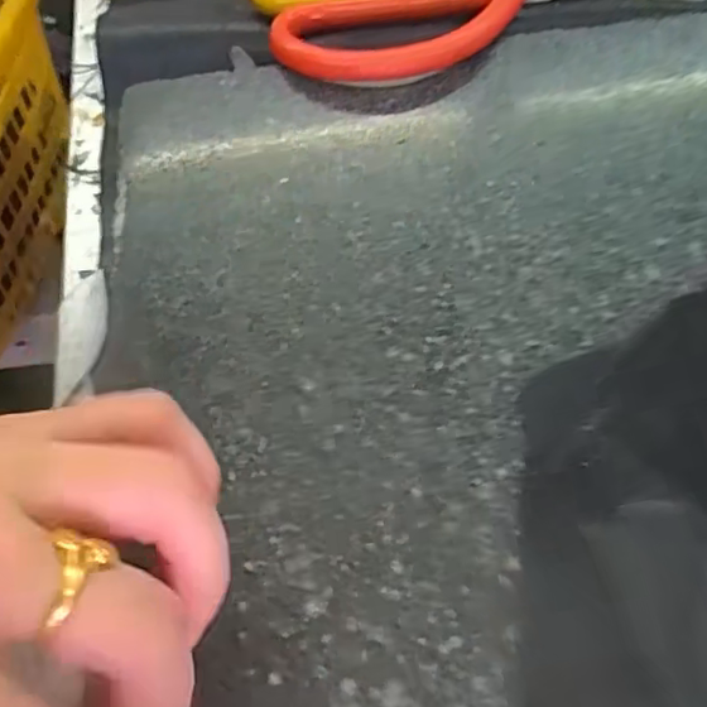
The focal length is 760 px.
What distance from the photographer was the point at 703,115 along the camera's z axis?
0.262m

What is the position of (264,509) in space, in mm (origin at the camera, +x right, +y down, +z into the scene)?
(-24, 40, 208)

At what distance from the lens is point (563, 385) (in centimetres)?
21.6

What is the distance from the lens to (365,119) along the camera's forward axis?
0.268 m

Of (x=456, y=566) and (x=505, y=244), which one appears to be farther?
(x=505, y=244)

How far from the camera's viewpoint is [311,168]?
25.7 centimetres

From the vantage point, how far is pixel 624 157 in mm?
255

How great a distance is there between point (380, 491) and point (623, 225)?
0.382 ft

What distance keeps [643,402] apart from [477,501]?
5.0cm

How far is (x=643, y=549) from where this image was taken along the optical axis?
17.7cm

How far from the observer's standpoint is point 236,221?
0.249 meters

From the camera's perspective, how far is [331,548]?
203 millimetres

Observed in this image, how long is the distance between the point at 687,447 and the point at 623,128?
0.128 metres

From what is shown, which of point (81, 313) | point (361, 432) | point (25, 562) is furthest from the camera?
point (81, 313)

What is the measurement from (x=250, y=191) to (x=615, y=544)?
156mm

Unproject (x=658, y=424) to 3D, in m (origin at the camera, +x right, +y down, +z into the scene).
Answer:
(0.075, 0.016, 0.191)

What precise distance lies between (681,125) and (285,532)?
7.52 inches

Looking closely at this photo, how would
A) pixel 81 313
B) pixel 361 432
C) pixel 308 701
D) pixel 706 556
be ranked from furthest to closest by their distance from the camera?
pixel 81 313 → pixel 361 432 → pixel 308 701 → pixel 706 556

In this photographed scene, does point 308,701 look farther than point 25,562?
Yes

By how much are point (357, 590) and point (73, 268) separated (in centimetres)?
15.2

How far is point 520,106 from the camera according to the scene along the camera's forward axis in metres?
0.266

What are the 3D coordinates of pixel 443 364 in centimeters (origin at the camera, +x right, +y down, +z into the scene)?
(2.6, 0.2, 22.3)

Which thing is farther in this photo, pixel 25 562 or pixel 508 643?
pixel 508 643
